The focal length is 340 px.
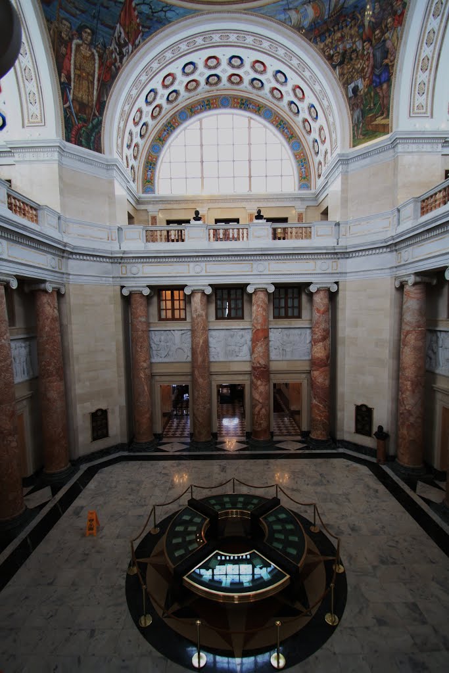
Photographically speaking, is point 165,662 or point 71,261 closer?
point 165,662

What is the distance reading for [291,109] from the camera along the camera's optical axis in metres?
14.9

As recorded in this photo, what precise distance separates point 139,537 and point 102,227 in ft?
32.6

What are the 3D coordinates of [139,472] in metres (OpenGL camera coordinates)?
(-2.83, -4.53, -11.30)

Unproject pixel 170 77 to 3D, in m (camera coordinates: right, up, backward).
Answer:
(-2.18, 10.48, -13.72)

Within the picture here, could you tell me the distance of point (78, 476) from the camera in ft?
36.0

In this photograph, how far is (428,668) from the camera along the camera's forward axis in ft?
16.7

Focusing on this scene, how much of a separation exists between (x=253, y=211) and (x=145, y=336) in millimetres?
7826

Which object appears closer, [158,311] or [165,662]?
[165,662]

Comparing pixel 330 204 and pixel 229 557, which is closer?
pixel 229 557

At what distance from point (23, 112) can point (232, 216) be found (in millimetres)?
8628

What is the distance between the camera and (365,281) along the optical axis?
12.0 meters

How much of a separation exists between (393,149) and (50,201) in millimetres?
11448

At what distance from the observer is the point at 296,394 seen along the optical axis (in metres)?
17.5

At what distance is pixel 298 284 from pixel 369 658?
1073 centimetres

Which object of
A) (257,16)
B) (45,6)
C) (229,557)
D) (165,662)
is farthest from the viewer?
(257,16)

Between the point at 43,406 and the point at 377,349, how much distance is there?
1122 centimetres

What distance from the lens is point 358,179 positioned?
11953 millimetres

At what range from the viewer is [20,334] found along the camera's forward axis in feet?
34.1

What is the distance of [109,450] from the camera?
41.4 feet

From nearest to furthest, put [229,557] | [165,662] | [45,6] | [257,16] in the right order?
[165,662] → [229,557] → [45,6] → [257,16]

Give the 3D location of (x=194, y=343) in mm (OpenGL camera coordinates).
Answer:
(-1152, -269, -13180)

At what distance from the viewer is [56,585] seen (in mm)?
6617
